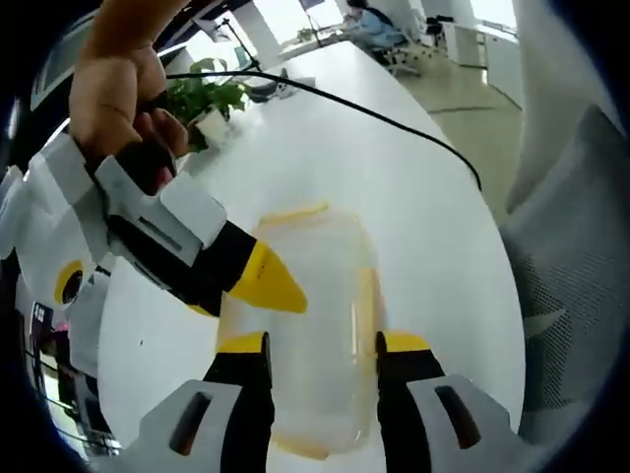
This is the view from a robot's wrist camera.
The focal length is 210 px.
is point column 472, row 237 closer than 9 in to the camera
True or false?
True
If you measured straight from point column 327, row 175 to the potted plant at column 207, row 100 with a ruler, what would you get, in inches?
17.4
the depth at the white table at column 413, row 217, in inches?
8.1
